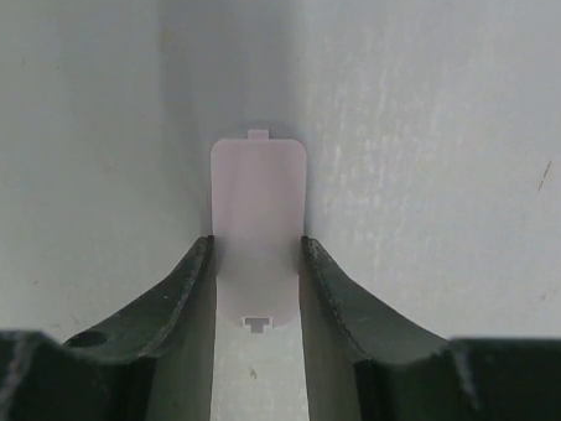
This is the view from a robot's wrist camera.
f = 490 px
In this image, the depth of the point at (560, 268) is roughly 16.4 centimeters.
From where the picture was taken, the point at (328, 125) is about 13.7 centimeters away.
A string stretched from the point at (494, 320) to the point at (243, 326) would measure 8.7 centimeters.
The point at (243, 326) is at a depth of 16.0 centimeters.
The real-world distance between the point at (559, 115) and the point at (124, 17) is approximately 12.4 centimeters.
